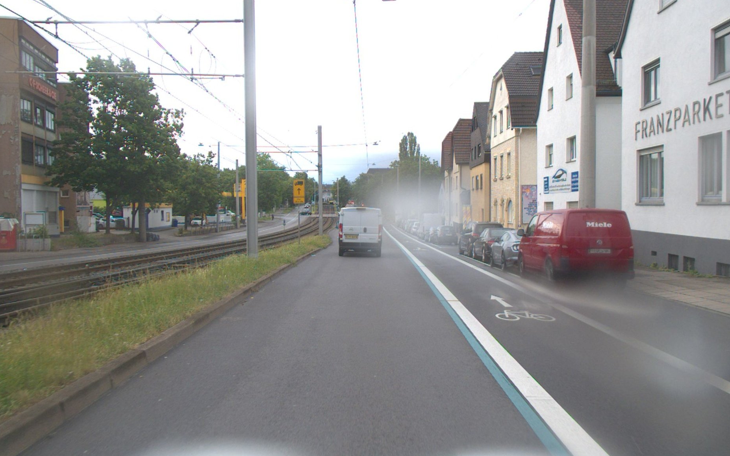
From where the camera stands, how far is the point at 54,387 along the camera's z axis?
5407 mm

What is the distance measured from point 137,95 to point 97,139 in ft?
15.6

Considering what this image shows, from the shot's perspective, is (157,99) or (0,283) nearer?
(0,283)

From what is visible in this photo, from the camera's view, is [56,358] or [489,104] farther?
[489,104]

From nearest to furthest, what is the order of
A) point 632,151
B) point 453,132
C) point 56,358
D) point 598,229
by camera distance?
point 56,358
point 598,229
point 632,151
point 453,132

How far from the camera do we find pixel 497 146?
1995 inches

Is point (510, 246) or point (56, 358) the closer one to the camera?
point (56, 358)

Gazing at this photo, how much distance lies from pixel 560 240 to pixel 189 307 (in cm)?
921

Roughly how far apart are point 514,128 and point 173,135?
109ft

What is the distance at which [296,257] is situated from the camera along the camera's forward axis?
2484 cm

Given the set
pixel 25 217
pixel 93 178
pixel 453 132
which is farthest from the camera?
pixel 453 132

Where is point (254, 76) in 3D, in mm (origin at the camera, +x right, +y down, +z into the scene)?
(-3375, -4437, 19542)

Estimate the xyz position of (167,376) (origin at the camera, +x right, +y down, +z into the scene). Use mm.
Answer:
(-1977, 1422, 6425)

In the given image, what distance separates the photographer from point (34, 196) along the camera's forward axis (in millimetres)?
50953

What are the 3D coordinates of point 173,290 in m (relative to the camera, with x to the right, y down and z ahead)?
(-3.26, 1.01, 10.88)

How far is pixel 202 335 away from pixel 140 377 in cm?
237

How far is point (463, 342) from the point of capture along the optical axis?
842 cm

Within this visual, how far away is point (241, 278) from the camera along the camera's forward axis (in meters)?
14.7

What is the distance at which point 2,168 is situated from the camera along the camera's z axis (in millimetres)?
47795

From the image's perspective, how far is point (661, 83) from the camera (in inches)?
811

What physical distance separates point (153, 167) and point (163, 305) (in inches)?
1798

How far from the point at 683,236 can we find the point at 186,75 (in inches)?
685

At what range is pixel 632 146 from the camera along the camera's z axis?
23.2 metres
